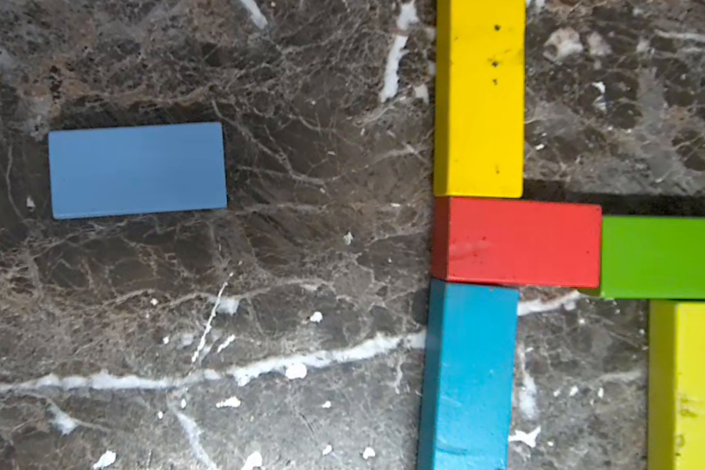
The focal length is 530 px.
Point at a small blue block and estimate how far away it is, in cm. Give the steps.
Pixel: (152, 169)
Edges: (50, 175), (223, 164)
Apparent span = sqrt((223 - 50)^2 + (175 - 164)^2) = 173 px
Physical span: about 6.0 cm
Distance from the camera = focal length * physical span / apparent span = 530 * 6.0 / 173 = 18.4 cm
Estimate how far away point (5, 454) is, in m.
0.191
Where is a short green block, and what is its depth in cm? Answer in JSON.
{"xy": [666, 256], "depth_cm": 20.0}
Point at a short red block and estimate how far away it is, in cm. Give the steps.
Pixel: (510, 243)
Edges: (432, 239), (600, 246)
Apparent span = sqrt((600 - 432)^2 + (246 - 239)^2) = 168 px
Physical span: about 6.3 cm
Distance from the camera = focal length * physical span / apparent span = 530 * 6.3 / 168 = 19.9 cm
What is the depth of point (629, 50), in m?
0.217
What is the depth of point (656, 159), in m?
0.217
